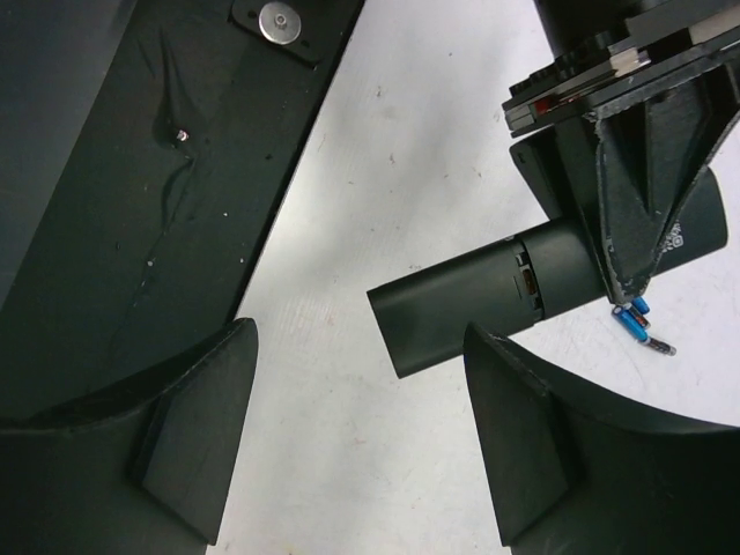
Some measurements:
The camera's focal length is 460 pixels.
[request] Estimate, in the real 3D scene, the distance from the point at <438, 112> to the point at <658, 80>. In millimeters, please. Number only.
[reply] 231
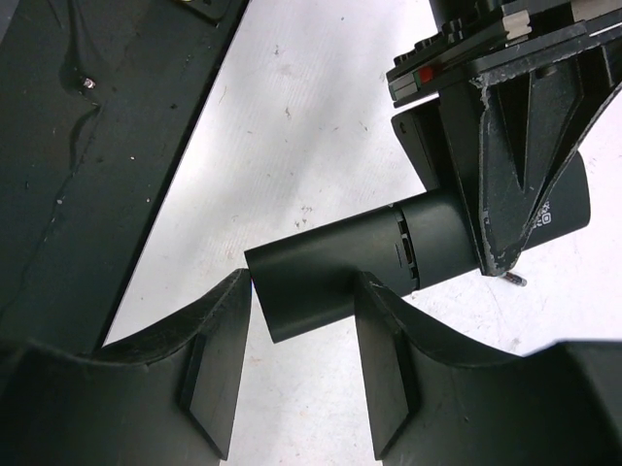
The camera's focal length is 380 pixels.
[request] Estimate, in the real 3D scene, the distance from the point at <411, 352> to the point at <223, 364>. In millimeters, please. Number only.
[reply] 51
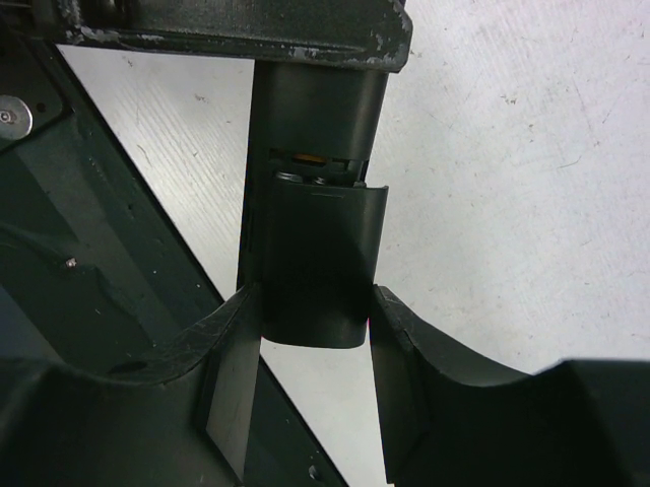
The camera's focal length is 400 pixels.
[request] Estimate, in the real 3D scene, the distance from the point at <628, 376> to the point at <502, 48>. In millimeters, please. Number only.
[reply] 313
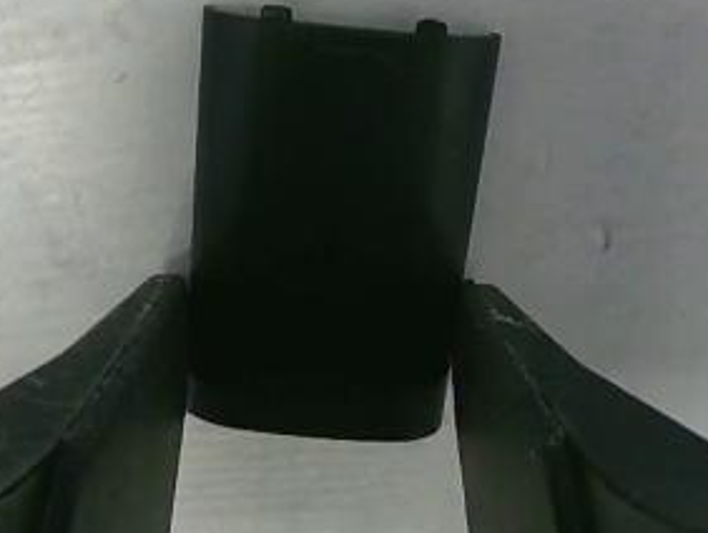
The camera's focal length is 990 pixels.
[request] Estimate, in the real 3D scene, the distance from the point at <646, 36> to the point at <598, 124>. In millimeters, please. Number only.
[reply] 14
